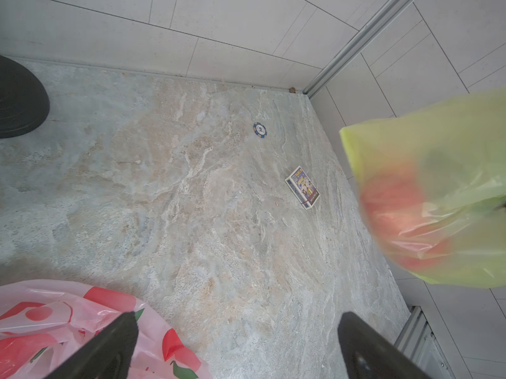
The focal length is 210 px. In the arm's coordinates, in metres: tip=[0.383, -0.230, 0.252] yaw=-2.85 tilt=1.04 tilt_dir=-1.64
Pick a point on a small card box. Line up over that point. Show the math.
Small card box: at (302, 186)
Where the gripper would land: (153, 314)
Gap right in the picture: about 0.296 m
Gap up in the picture: about 0.249 m
Picture right, in the arm's axes = (cos(yaw), sin(yaw)) = (cos(-2.85), sin(-2.85)) = (-0.958, -0.287)
Picture up, in the arm's axes = (-sin(yaw), cos(yaw)) = (0.287, -0.958)
Move = gap right * picture right + gap up * picture up = 0.296 * (-0.958, -0.287) + 0.249 * (0.287, -0.958) = (-0.212, -0.323) m
Target = tip + move = (0.383, -0.230) + (-0.212, -0.323) = (0.171, -0.553) m
Distance to move = sqrt((-0.212)^2 + (-0.323)^2) = 0.386 m
Lined up before moving (within 0.02 m)? 0.386 >= 0.02, so no
